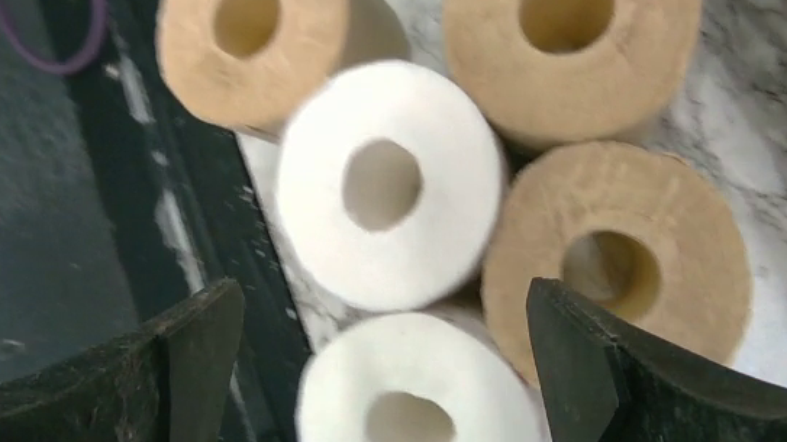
Measuring horizontal pixel position from the image's left edge, is the white roll at <389, 187> farther from that edge than the tan roll at <267, 12>? Answer: Yes
If you stood in front of the camera looking at it, would the tan roll at <267, 12> be on your right? Answer: Yes
